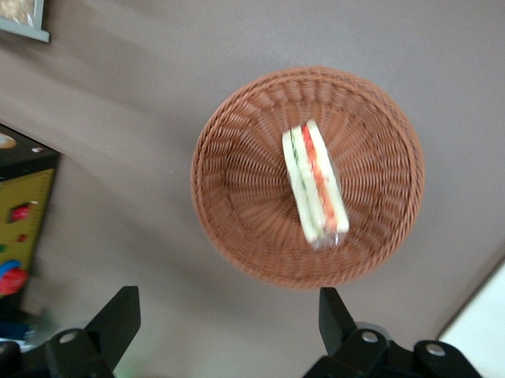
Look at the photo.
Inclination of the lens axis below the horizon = 73°
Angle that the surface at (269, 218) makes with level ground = 1°
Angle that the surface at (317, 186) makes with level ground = 40°
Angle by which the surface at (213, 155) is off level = 59°
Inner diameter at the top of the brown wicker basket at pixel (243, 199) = 27.3cm
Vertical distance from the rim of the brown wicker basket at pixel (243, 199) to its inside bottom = 4.7cm
